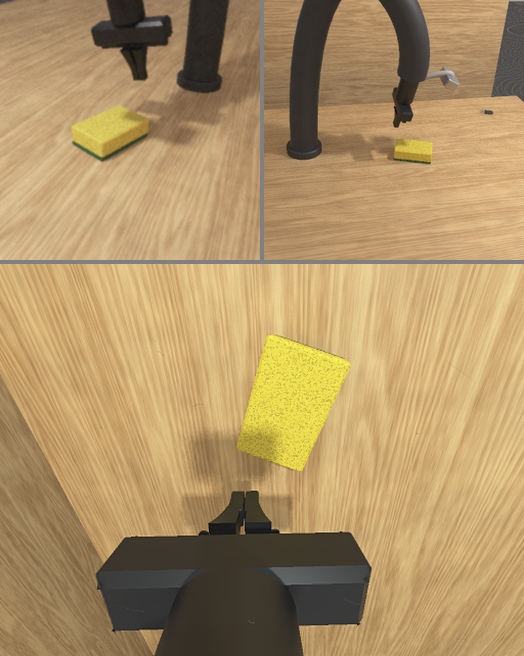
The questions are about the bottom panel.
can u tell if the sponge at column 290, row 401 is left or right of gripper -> Right, that's it.
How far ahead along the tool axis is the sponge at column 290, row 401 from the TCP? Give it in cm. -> The sponge at column 290, row 401: 4 cm.
